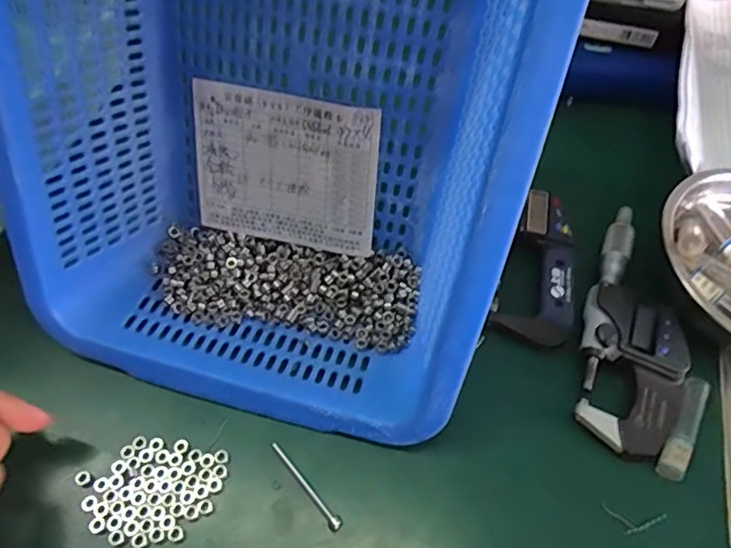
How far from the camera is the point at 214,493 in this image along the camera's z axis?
29.0cm

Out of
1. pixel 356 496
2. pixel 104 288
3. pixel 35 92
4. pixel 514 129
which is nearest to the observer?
pixel 514 129

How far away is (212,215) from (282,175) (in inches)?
2.30

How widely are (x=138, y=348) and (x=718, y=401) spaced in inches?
12.92

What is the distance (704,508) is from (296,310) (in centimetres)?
23.9

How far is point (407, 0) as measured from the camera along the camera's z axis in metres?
0.269

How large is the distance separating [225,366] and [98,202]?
0.116 metres

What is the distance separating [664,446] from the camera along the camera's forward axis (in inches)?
11.73

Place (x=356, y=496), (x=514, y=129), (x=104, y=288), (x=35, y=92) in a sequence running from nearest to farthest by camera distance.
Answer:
(x=514, y=129)
(x=35, y=92)
(x=356, y=496)
(x=104, y=288)

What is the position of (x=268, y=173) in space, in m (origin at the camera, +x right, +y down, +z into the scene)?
(-0.056, -0.058, 0.329)

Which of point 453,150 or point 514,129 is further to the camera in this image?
point 453,150

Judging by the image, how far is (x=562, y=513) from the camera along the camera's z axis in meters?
0.288

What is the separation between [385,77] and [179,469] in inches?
8.92

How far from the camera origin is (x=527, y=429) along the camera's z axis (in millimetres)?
308

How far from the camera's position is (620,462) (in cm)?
30.2

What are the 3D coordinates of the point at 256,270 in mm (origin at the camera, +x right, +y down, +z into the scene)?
(-66, -2, 346)

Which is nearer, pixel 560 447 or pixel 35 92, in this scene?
pixel 35 92

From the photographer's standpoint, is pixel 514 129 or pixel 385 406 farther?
pixel 385 406

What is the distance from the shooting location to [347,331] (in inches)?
13.03

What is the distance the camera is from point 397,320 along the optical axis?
0.330 metres

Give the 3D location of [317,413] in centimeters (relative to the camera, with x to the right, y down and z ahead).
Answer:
(-2.5, 7.3, 29.9)

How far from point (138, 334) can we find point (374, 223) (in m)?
0.150

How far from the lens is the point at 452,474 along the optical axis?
0.981ft
